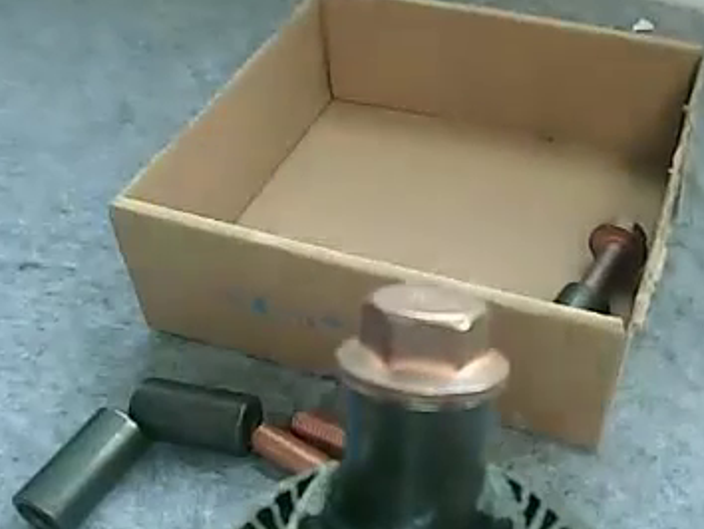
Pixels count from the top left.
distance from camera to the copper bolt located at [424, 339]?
It's 10.1 cm away.

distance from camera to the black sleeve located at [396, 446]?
It's 10.2 cm away.

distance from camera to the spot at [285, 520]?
It's 11.0 cm away.

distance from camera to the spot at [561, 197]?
It's 33.6 cm away.

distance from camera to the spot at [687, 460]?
It's 24.9 cm away.

